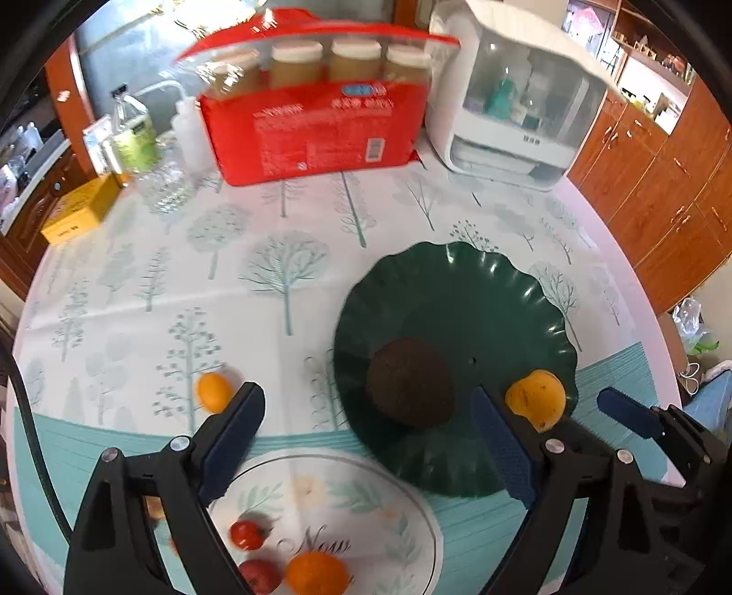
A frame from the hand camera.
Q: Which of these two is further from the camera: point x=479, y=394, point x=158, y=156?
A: point x=158, y=156
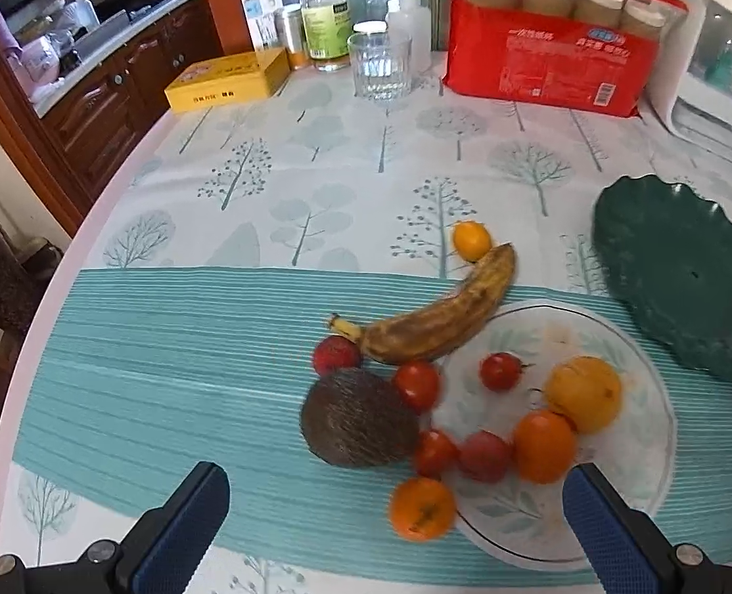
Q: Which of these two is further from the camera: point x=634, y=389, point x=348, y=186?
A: point x=348, y=186
